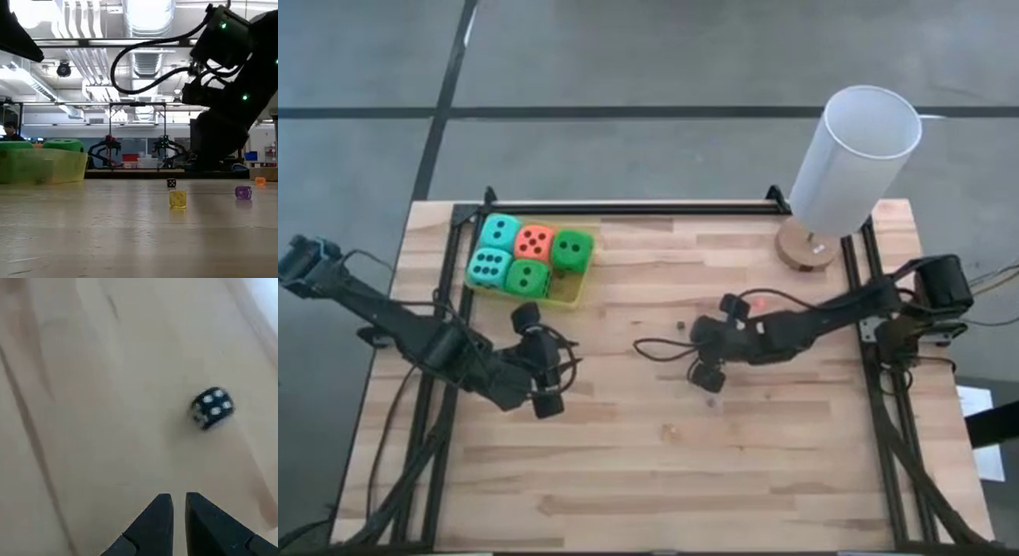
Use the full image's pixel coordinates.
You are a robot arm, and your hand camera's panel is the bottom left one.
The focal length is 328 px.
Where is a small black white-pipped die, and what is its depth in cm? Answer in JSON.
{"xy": [211, 408], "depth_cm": 13.5}
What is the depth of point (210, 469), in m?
0.142
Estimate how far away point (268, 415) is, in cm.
15.5
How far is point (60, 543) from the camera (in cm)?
12.2
